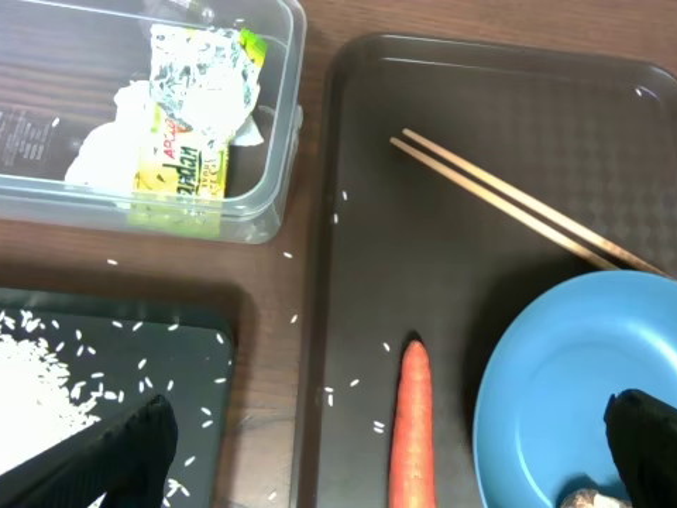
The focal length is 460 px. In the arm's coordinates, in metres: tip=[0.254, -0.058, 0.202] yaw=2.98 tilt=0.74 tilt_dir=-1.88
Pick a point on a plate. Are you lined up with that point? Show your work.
Plate: pixel (619, 332)
Spot straight below the gripper: (346, 393)
Offset right in the image ≈ 0.185 m
Offset up in the image ≈ 0.040 m
Image right, in the arm's axes = (cos(yaw), sin(yaw)) = (cos(2.98), sin(2.98)) = (-0.987, 0.161)
Image up, in the arm's axes = (-sin(yaw), cos(yaw)) = (-0.161, -0.987)
Move = offset right * image right + offset up * image up = 0.185 * (-0.987, 0.161) + 0.040 * (-0.161, -0.987) = (-0.189, -0.010) m
Target = tip + move = (0.254, -0.058) + (-0.189, -0.010) = (0.065, -0.068) m
Length of the move = sqrt((-0.189)^2 + (-0.010)^2) = 0.189 m
Lined up (within 0.02 m)? 0.189 >= 0.02, so no
